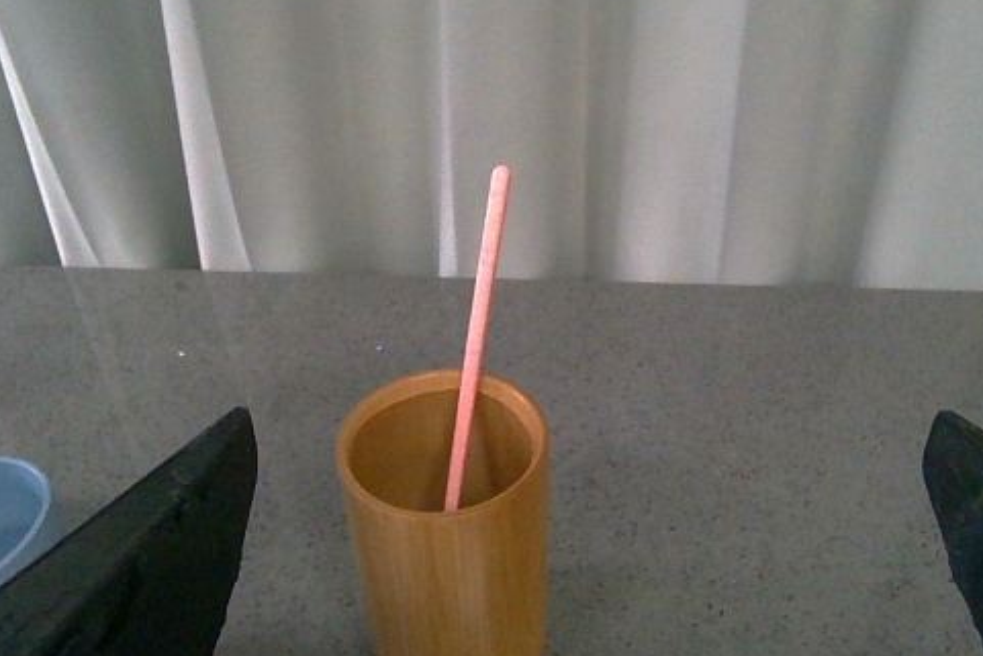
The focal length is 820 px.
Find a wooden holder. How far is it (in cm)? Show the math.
Pixel: (454, 581)
Edges: (354, 545), (546, 545)
Span in the image = 546 - 354 = 192 px
Actual span ~ 7.5 cm
Depth = focal length * actual span / span in the image = 820 * 7.5 / 192 = 32.0 cm
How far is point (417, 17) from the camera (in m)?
0.581
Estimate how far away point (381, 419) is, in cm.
33.8
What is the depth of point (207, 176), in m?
0.627
